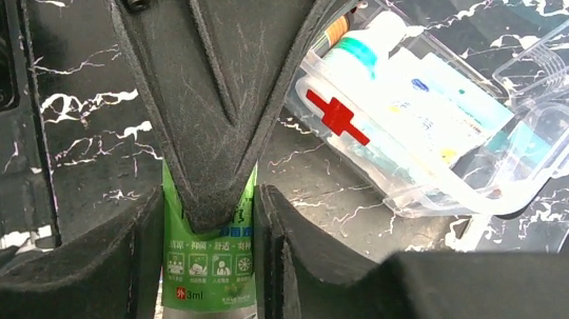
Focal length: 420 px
Operator: Left or right of the gripper: the white bottle at x=358, y=62?
Robot: Right for the white bottle at x=358, y=62.
Operator: Please report the distance between the fingertips and the small green pack at x=211, y=273.
Robot: Roughly 3.1 cm.
